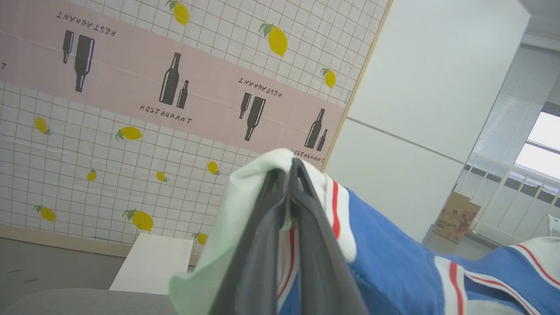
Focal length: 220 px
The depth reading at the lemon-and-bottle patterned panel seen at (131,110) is 73.2 centimetres.
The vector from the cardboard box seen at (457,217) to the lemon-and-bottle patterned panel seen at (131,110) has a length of 332.2 centimetres.
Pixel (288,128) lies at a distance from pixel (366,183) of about 77.8 centimetres.
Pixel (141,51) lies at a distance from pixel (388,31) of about 117.2 centimetres.
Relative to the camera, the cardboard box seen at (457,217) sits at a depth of 247.4 centimetres.
